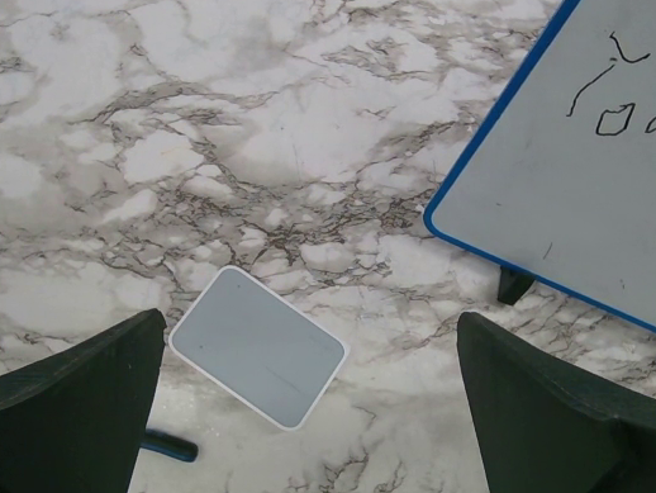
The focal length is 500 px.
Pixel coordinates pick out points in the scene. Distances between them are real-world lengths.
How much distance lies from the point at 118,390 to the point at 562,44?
0.23 meters

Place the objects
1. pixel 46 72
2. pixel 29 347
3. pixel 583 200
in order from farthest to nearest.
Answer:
pixel 46 72 → pixel 29 347 → pixel 583 200

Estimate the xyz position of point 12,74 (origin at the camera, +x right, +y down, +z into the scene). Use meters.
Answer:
(-0.239, -0.130, 0.378)

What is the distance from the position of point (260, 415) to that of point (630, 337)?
28.8 cm

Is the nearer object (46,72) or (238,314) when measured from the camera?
(238,314)

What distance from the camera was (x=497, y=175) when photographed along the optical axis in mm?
303

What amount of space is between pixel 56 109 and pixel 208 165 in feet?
0.40

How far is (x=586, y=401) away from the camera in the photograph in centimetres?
8.0

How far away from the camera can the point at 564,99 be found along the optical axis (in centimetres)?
25.1

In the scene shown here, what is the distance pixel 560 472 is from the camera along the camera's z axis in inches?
3.22

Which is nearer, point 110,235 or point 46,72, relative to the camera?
point 110,235

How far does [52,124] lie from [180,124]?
0.304 feet

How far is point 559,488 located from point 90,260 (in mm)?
335

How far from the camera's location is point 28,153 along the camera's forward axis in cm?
36.2

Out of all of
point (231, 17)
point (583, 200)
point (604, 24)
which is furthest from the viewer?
point (231, 17)

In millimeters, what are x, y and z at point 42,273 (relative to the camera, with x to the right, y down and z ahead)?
(-196, 18, 339)

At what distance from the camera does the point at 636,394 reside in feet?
0.27

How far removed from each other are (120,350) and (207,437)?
229mm

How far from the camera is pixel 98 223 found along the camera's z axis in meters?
0.35

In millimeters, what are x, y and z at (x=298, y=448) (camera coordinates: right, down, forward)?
(-20, 135, 327)

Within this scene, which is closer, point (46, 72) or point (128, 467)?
point (128, 467)

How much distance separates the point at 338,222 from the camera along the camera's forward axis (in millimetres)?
376

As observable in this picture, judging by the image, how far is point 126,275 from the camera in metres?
0.35
